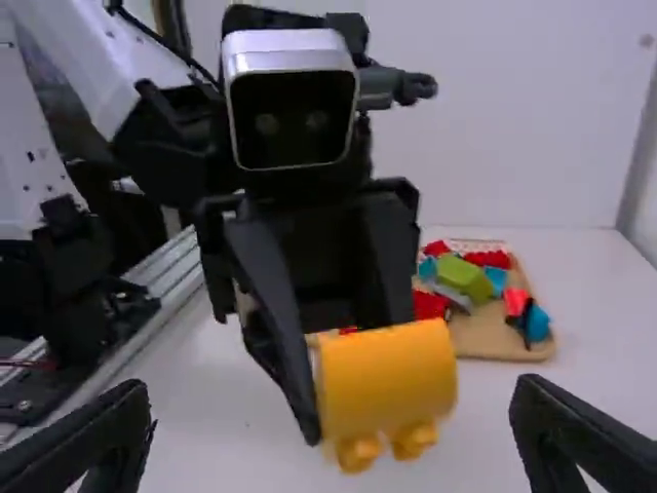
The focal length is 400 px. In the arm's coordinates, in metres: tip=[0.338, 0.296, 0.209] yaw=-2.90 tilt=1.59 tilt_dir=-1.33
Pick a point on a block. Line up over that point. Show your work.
Block: at (384, 374)
Going straight down, the gripper lands: below the picture
Gap right in the picture ≈ 0.014 m
Gap up in the picture ≈ 0.020 m
Picture right, in the arm's axes = (cos(yaw), sin(yaw)) = (cos(-2.90), sin(-2.90)) = (-0.971, -0.239)
Picture up, in the arm's axes = (-sin(yaw), cos(yaw)) = (0.239, -0.971)
Move = gap right * picture right + gap up * picture up = 0.014 * (-0.971, -0.239) + 0.020 * (0.239, -0.971) = (-0.009, -0.023) m
New position = tip + move = (0.338, 0.296) + (-0.009, -0.023) = (0.329, 0.273) m
Length of the move = sqrt((-0.009)^2 + (-0.023)^2) = 0.025 m
Already lined up (within 0.02 m)? 0.025 >= 0.02, so no
